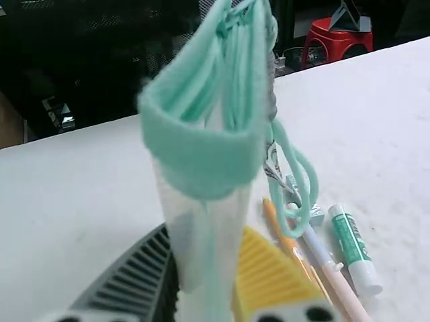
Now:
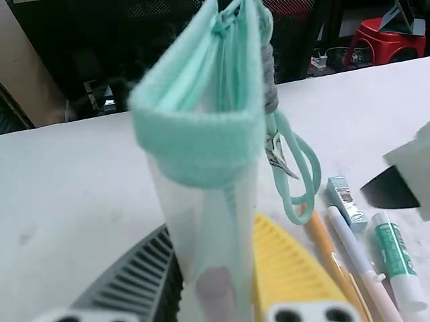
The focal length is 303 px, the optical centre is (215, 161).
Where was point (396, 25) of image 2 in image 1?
[344, 23]
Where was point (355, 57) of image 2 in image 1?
[311, 56]
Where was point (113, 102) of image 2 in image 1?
[71, 119]
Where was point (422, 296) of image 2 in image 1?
[377, 280]
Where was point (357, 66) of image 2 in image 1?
[314, 64]
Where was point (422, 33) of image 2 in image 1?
[369, 30]
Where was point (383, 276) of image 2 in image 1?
[341, 264]
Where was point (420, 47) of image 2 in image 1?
[368, 43]
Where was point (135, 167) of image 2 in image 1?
[97, 185]
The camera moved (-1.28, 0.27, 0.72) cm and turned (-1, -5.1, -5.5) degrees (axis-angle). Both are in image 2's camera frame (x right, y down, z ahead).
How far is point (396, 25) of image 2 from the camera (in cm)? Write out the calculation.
In image 1: (344, 23)
Lens distortion: small
With the camera's turn undone = (344, 23) rotated by (1, 5.1, 5.5) degrees = (392, 25)
Parallax in x = 392 - 396 = -4 px, too small to triangulate
Estimated depth ≈ 150.9 cm
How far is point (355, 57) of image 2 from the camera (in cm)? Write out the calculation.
In image 1: (311, 56)
Lens distortion: small
With the camera's turn undone = (311, 56) rotated by (1, 5.1, 5.5) degrees = (353, 58)
Parallax in x = 353 - 355 = -2 px, too small to triangulate
Estimated depth ≈ 176.1 cm
